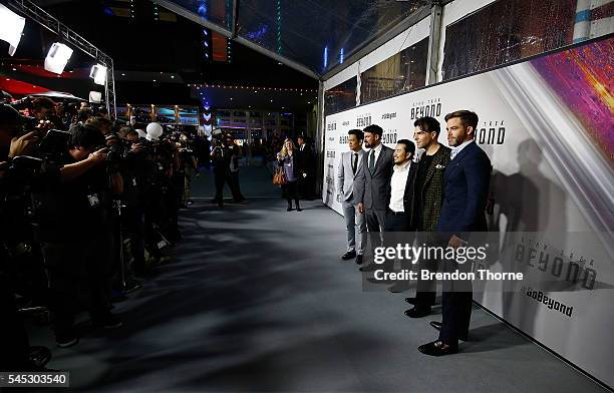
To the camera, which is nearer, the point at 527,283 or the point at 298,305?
the point at 527,283

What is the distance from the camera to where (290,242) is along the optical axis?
17.2 ft

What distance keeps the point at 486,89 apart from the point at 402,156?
36.3 inches

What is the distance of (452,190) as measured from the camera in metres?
2.41

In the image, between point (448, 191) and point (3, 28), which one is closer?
point (448, 191)

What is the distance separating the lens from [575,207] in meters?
2.25

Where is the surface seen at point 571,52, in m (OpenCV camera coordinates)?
(1.75, -0.95, 2.26)

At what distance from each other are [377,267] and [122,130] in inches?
137

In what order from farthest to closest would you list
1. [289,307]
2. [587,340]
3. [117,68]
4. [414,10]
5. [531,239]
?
[117,68]
[414,10]
[289,307]
[531,239]
[587,340]

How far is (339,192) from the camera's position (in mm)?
4738

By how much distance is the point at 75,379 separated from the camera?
2113 millimetres

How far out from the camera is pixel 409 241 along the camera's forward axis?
3494 mm

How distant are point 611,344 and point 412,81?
13.1ft

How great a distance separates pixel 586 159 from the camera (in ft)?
7.17

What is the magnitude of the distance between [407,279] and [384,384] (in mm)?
1896

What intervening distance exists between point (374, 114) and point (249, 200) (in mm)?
4655

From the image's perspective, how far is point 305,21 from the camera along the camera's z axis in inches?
229

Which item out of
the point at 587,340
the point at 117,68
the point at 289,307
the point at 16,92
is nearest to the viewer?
the point at 587,340

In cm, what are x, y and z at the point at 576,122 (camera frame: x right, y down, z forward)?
(179, -49, 227)

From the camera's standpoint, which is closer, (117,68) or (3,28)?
(3,28)

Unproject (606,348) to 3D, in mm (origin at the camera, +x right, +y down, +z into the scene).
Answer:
(1799, 913, 2045)

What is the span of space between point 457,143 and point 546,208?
80cm

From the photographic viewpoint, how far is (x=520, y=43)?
3240mm
